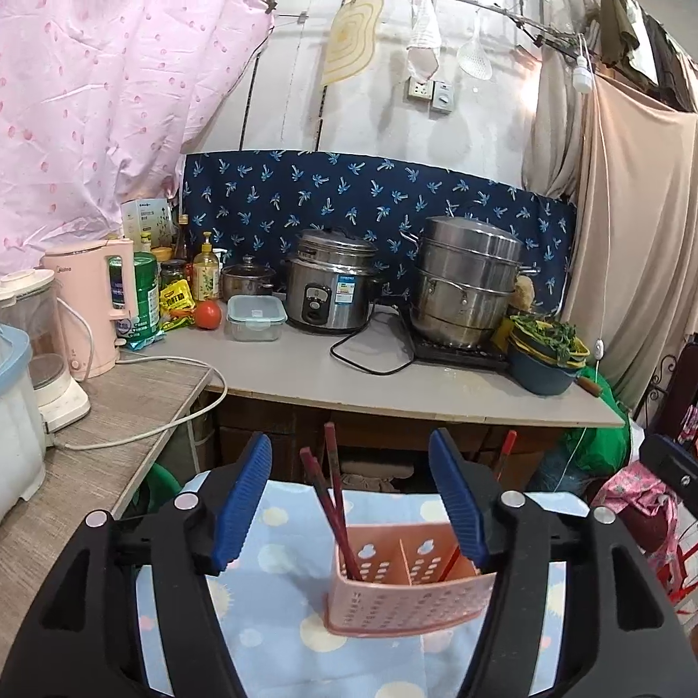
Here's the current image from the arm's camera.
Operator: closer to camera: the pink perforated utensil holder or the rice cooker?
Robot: the pink perforated utensil holder
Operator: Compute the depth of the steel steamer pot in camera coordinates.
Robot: 0.745 meters
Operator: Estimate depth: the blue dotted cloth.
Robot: 0.274 meters
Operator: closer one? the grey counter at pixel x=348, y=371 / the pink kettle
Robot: the pink kettle
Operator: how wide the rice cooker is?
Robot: 0.261 meters
